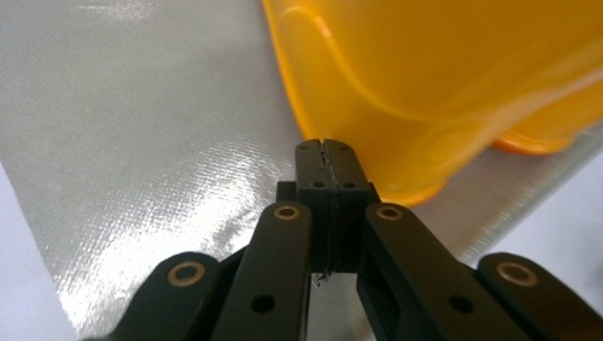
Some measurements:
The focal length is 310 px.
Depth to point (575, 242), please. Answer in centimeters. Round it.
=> 35 cm
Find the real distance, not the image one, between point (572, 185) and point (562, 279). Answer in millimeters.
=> 120 mm
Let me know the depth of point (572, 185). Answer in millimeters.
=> 378 mm
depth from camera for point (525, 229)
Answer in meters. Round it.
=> 0.34 m
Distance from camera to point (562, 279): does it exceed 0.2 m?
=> yes
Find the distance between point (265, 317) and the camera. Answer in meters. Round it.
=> 0.05 m
